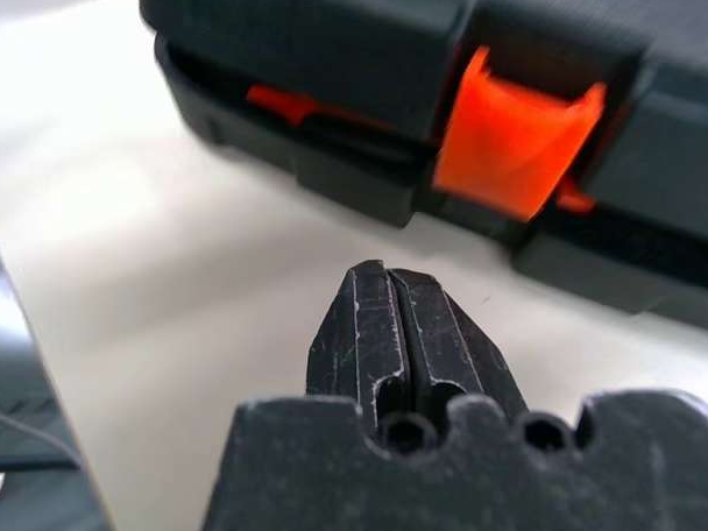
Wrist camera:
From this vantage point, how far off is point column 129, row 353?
About 0.13 m.

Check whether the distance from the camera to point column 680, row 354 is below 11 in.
Yes.

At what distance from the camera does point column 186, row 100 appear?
Roughly 0.15 m from the viewpoint.

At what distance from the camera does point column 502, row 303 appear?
Approximately 0.14 m.

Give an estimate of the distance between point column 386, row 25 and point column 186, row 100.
Best guess: 0.08 m.

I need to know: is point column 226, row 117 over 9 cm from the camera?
Yes.

